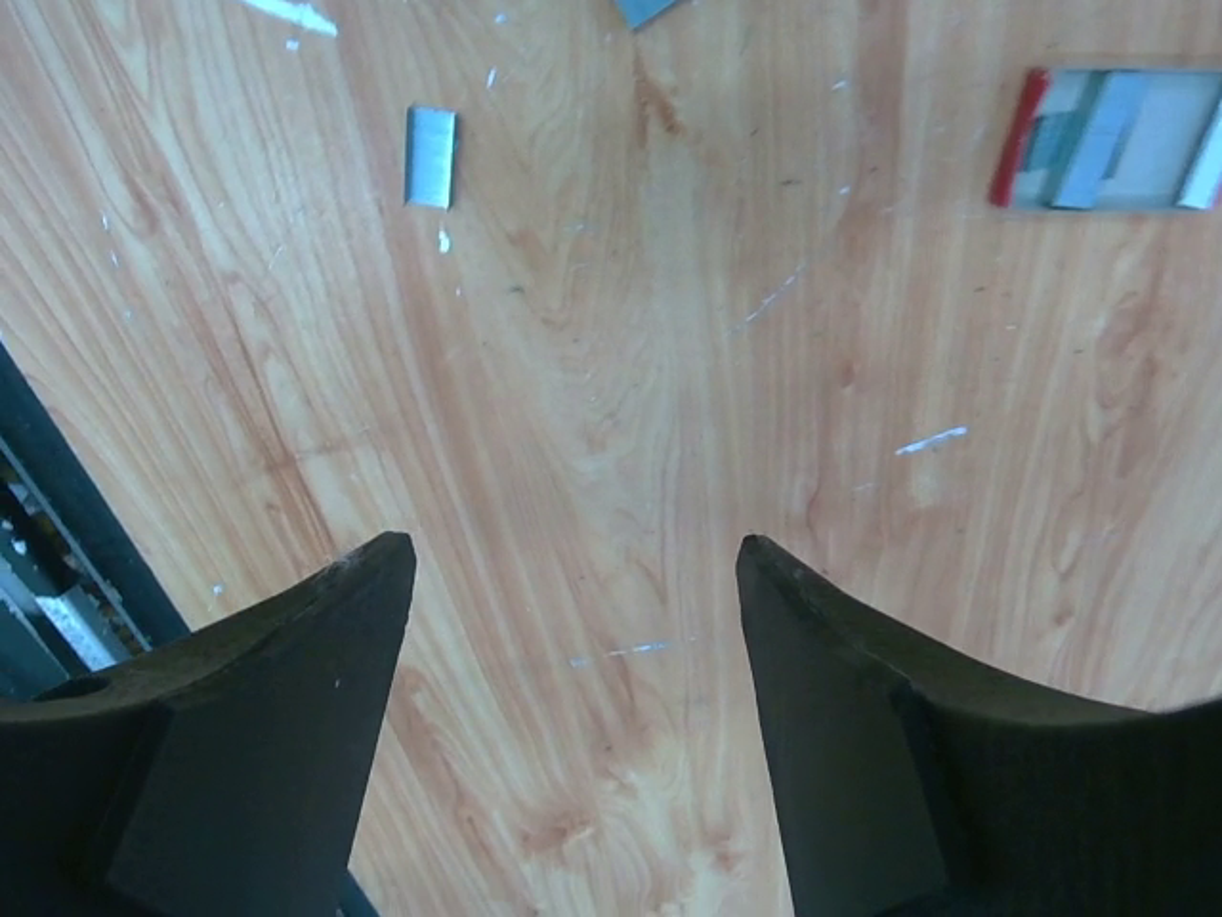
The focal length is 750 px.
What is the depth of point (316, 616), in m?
0.099
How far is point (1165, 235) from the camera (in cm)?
23.9
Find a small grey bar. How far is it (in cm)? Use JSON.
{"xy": [430, 125], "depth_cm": 19.9}
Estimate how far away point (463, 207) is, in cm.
21.3
